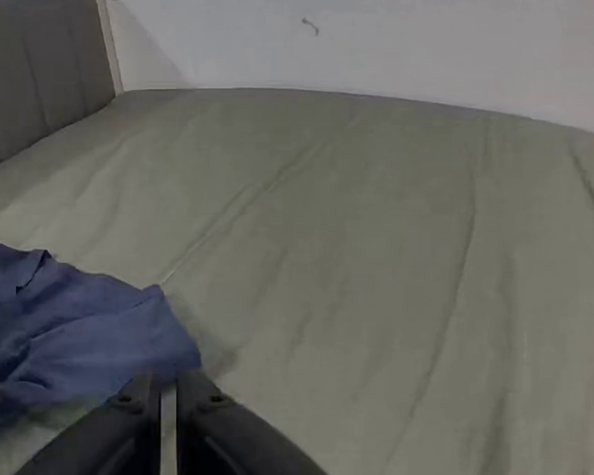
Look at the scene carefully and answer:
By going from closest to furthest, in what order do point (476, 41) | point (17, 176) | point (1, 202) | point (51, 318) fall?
1. point (51, 318)
2. point (1, 202)
3. point (17, 176)
4. point (476, 41)

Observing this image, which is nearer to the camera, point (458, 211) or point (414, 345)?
point (414, 345)

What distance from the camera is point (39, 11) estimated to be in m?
0.68

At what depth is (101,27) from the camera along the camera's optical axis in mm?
899

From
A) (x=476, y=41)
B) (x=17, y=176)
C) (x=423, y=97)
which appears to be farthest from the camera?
(x=423, y=97)

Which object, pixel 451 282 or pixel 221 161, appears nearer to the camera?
pixel 451 282

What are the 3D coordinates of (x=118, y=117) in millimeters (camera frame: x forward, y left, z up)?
(835, 410, 287)

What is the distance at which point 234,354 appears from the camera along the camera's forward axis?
325mm

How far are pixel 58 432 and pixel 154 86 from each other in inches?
40.67

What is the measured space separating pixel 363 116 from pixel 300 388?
633 millimetres

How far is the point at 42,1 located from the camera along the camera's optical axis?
2.219 ft

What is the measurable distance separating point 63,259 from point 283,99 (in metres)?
0.66

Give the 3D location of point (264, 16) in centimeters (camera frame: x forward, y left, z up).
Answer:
(88.5, 5.0, 54.2)

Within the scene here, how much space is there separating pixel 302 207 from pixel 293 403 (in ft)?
0.91

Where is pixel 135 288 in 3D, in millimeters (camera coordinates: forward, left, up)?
(374, 160, -53)

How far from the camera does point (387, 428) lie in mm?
278

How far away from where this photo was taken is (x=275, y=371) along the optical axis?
0.32 meters

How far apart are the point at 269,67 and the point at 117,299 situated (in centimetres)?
79.4

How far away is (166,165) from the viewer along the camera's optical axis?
61.5 centimetres

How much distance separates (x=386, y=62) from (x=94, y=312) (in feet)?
2.80

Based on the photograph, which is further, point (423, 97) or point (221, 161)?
point (423, 97)

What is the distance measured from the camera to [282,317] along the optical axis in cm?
36.3

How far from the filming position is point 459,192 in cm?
56.0
